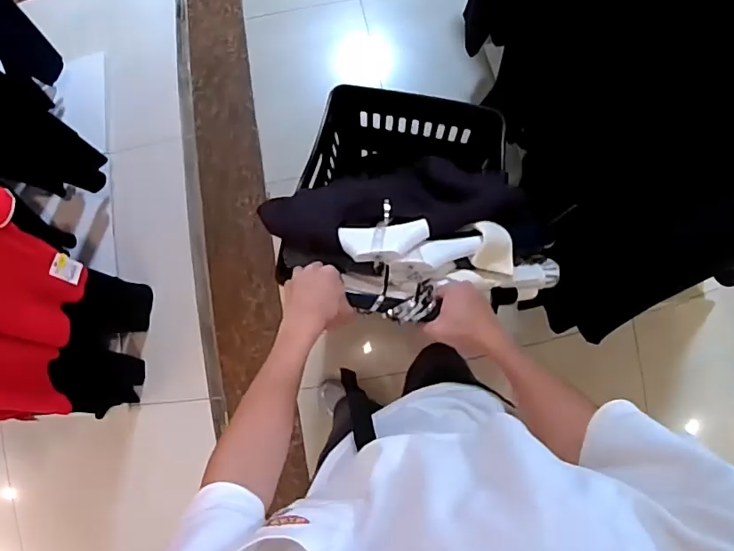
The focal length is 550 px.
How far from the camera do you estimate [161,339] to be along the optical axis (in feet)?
4.83

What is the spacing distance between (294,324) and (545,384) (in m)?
0.27

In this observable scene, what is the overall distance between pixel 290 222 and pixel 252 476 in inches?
18.67

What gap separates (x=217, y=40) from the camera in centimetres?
161.3

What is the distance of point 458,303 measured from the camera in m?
0.67

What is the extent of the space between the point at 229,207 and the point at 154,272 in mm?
292

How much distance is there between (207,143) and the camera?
1.56 metres

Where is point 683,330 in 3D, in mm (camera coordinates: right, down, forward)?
(1014, 208, 1537)

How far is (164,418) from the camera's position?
4.701ft

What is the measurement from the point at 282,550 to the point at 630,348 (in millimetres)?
1402

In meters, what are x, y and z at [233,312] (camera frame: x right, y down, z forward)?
(-0.372, 0.109, 1.504)

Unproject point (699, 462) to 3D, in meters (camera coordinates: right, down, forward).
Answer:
(0.203, 0.120, 0.275)

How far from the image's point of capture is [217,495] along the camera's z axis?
400mm

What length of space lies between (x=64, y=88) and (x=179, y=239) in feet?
2.34

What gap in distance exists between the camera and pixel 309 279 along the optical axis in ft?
2.17

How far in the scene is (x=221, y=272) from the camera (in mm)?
1513

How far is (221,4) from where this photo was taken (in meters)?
1.62
